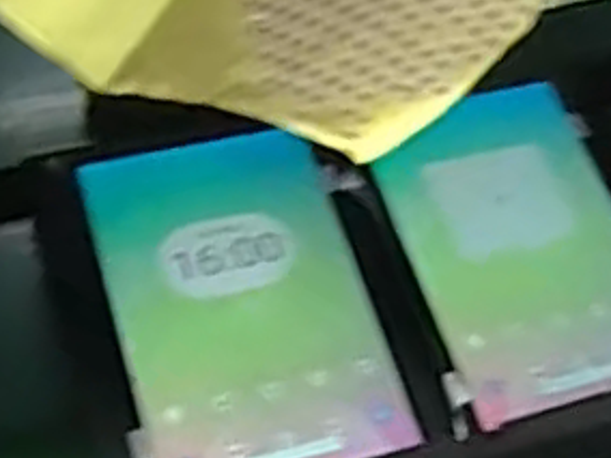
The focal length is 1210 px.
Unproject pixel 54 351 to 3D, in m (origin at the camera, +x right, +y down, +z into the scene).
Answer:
(-0.164, 0.080, 0.796)

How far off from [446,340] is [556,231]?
0.388ft

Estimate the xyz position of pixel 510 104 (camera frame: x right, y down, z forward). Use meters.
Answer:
(0.144, -0.087, 0.837)

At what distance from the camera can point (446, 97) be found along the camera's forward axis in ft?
1.267

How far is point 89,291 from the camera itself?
0.756 meters

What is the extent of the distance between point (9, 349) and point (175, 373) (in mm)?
162

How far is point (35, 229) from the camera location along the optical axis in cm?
81.6

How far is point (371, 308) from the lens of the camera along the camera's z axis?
741 millimetres

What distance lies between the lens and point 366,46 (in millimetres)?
366

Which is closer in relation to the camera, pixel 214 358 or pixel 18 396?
pixel 214 358

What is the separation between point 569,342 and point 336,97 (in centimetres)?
40.6

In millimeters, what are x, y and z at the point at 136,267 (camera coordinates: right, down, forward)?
(-101, 23, 728)

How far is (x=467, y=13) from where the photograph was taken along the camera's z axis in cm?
36.7

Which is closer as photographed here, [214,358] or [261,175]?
[214,358]

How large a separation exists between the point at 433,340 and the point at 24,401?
0.890 ft

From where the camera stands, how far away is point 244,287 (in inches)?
28.96

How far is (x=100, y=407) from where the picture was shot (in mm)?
689

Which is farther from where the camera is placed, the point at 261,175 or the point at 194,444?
the point at 261,175

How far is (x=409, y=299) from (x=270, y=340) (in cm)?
9.4

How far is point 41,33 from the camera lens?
0.311 meters

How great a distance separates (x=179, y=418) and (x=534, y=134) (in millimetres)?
320
